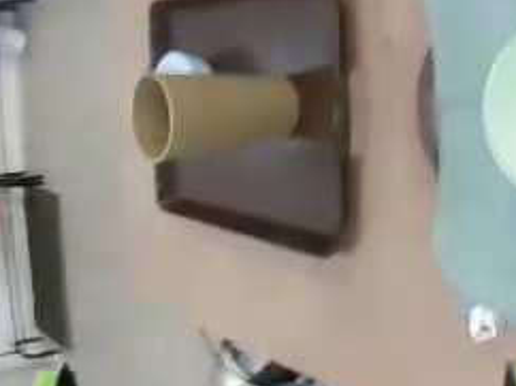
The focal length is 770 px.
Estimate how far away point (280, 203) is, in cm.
85.2
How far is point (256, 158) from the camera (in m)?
0.878
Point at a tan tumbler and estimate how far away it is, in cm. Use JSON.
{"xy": [188, 114], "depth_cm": 70.9}
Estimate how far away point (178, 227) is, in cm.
105.7
